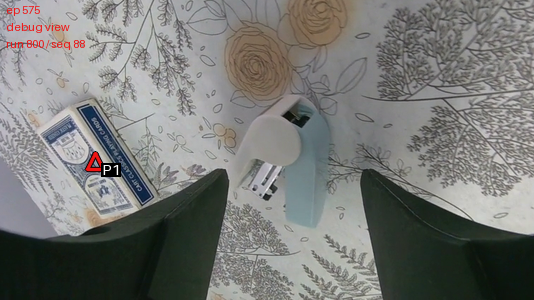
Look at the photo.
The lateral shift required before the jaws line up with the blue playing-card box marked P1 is fifteen centimetres to the left.
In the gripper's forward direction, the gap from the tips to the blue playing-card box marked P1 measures five centimetres.
